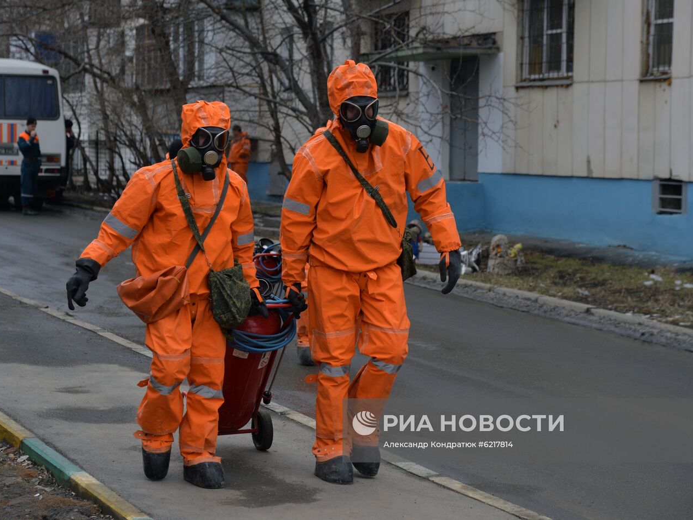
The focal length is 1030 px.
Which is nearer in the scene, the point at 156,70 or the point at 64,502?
the point at 64,502

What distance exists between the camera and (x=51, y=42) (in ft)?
77.9

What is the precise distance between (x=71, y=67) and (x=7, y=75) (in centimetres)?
492

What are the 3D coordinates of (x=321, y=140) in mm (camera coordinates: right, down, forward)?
(-127, -618, 5296)

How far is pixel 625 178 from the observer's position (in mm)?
15345

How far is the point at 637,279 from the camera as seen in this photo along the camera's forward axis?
41.5ft

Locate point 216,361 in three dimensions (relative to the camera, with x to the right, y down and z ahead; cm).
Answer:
(-63, 49, 499)

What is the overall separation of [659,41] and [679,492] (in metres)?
10.7

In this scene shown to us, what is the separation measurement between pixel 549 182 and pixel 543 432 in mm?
10684

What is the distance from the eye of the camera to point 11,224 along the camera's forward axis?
18.9 meters

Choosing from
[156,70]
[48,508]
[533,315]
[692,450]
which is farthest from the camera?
[156,70]

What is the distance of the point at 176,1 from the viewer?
59.5 ft

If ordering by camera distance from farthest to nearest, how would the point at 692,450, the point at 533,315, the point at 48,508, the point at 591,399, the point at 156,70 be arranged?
the point at 156,70, the point at 533,315, the point at 591,399, the point at 692,450, the point at 48,508

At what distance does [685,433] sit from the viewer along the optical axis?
6.56m

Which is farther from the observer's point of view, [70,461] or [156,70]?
[156,70]

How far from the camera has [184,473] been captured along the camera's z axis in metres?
5.04

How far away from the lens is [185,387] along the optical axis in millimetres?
7019

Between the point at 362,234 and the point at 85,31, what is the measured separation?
1838 centimetres

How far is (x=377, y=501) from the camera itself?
4.92 meters

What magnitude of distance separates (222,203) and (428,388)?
3041mm

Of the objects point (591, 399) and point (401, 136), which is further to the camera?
point (591, 399)

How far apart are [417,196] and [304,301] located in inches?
33.2

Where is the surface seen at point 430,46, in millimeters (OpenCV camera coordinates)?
(1391, -3514, 16959)
